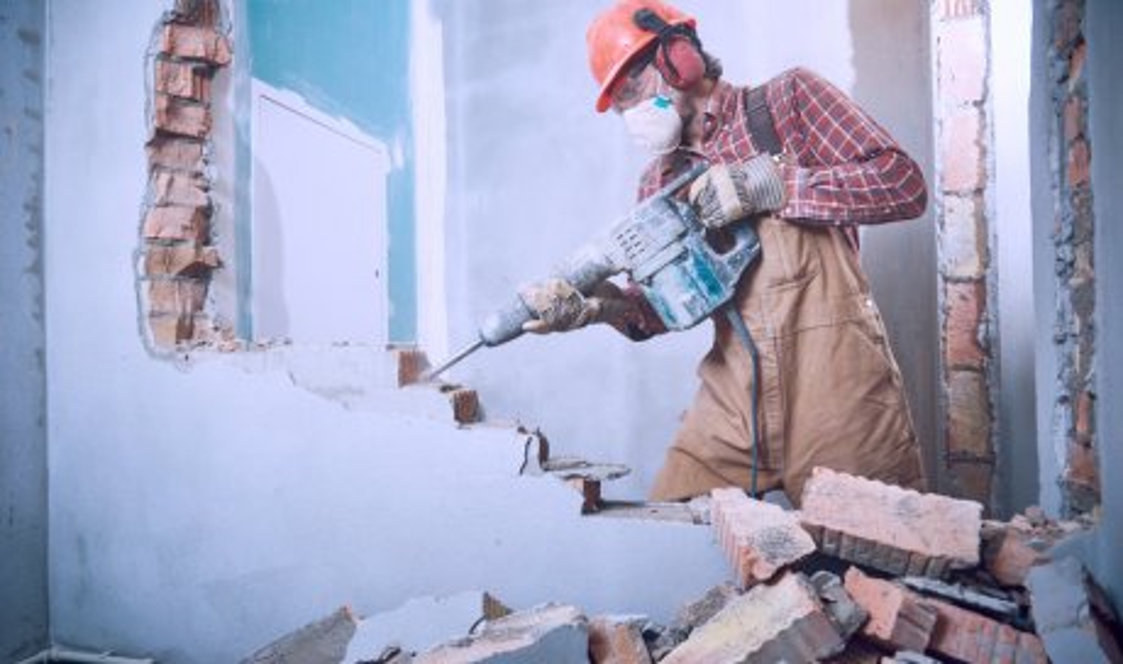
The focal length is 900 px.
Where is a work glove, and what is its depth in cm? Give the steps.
Location: (565, 306)
Edge pixels: (528, 308), (618, 296)
Size in pixels = √((618 − 528)² + (308 − 296)²) = 91 px
True size ≈ 16.1 cm
Distance from the camera = focal length × true size ÷ size in pixels = 900 × 16.1 ÷ 91 = 159.2 cm
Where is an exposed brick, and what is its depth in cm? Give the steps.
Location: (889, 526)
Edge pixels: (804, 504), (977, 545)
Size in pixels = √((977 − 804)² + (545 − 504)²) = 178 px
True size ≈ 21.0 cm
Distance from the camera = focal length × true size ÷ size in pixels = 900 × 21.0 ÷ 178 = 106.2 cm
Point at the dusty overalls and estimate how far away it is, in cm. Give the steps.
Location: (797, 379)
Edge pixels: (760, 489), (845, 238)
Size in pixels = √((845 − 760)² + (489 − 238)²) = 265 px
True size ≈ 42.1 cm
Distance from the camera = focal length × true size ÷ size in pixels = 900 × 42.1 ÷ 265 = 143.0 cm
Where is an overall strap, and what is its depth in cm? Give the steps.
Location: (762, 120)
Edge pixels: (753, 89), (772, 155)
Size in pixels = √((772 − 753)² + (155 − 89)²) = 69 px
True size ≈ 11.4 cm
Distance from the camera = focal length × true size ÷ size in pixels = 900 × 11.4 ÷ 69 = 148.7 cm
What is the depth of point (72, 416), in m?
1.532
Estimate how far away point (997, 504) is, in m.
1.994
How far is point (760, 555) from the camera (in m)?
1.036
